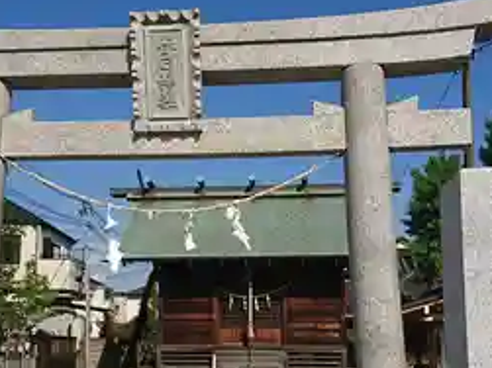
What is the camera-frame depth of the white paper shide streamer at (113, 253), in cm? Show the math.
Opposite edges: (114, 237), (114, 273)
Actual size parallel to the image plane ≈ 37.5 cm
Apparent size = 273 − 237 = 36 px
Focal length ≈ 690 px
Distance from the camera = focal length × actual size / apparent size = 690 × 37.5 / 36 = 718.8 cm
